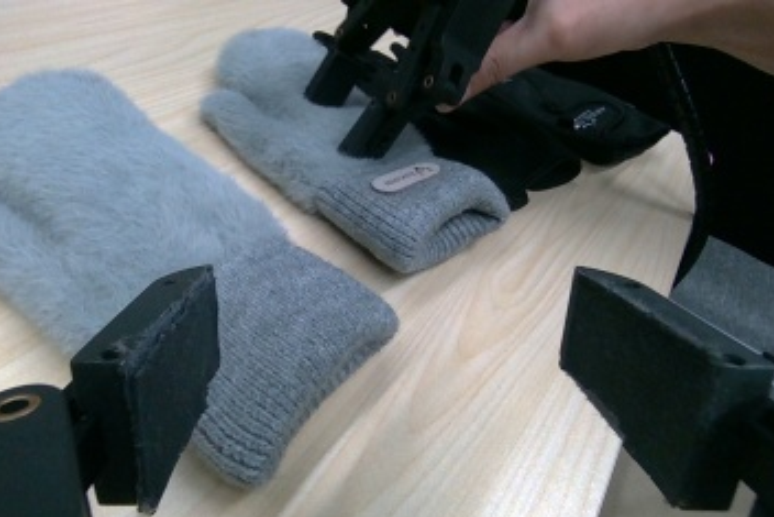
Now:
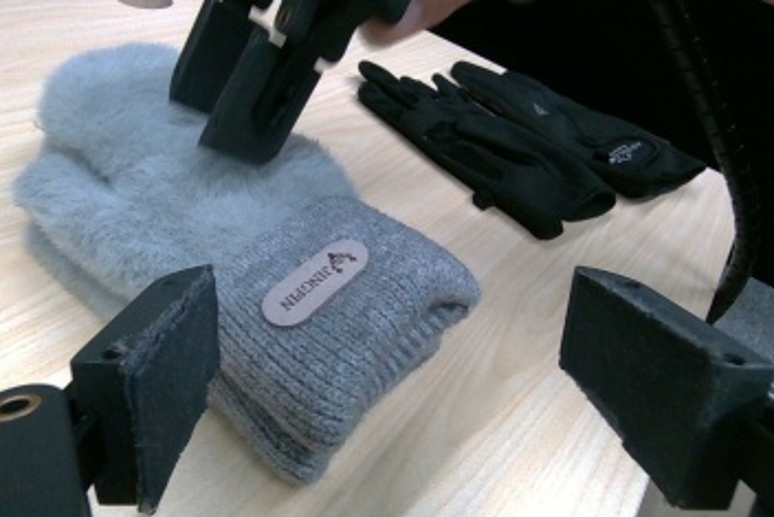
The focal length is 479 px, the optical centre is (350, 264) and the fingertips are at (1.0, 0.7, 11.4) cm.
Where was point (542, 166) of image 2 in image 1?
[504, 134]
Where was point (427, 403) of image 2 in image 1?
[388, 389]
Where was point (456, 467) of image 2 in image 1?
[419, 455]
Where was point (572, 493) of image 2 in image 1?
[540, 474]
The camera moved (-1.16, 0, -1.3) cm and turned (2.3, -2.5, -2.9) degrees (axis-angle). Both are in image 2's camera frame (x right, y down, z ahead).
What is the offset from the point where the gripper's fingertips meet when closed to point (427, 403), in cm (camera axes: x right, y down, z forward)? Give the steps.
Match in image 1: (388, 389)
Lens distortion: small
Without the rotation = (388, 389) rotated by (-2.3, 2.5, 2.9) degrees = (403, 413)
Disparity in x = 403 - 427 = -24 px
Pixels from centre = 403 - 350 = 53 px
Depth = (focal length * move right - pixels from centre * move ahead) / disparity = (479 * (-1.16) - 53 * (-1.3)) / (-24) = (-555.64 - (-68.9)) / (-24) = -486.74 / (-24) = 20.3 cm
Right of the camera = (x - centre x) * depth / focal length = (427 - 350) * 20.3 / 479 = 3.3 cm
Down from the camera = (y - centre y) * depth / focal length = (403 - 264) * 20.3 / 479 = 5.9 cm
From the fingertips = (right, down, depth) - fingertips = (3.3, 5.9, 20.3) - (1.0, 0.7, 11.4) = (2.3, 5.2, 8.9) cm
Would closing now pinch that exact spot? no
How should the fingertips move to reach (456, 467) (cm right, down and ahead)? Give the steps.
Match in image 1: (419, 455)
Lens distortion: small
Without the rotation = (419, 455) rotated by (-2.3, 2.5, 2.9) degrees = (431, 483)
Disparity in x = 431 - 456 = -25 px
Pixels from centre = 431 - 350 = 81 px
Depth = (focal length * move right - pixels from centre * move ahead) / disparity = (479 * (-1.16) - 81 * (-1.3)) / (-25) = (-555.64 - (-105.3)) / (-25) = -450.34 / (-25) = 18.0 cm
Right of the camera = (x - centre x) * depth / focal length = (456 - 350) * 18.0 / 479 = 4.0 cm
Down from the camera = (y - centre y) * depth / focal length = (467 - 264) * 18.0 / 479 = 7.6 cm
From the fingertips = (right, down, depth) - fingertips = (4.0, 7.6, 18.0) - (1.0, 0.7, 11.4) = (3.0, 6.9, 6.6) cm
Would closing now pinch that exact spot? no
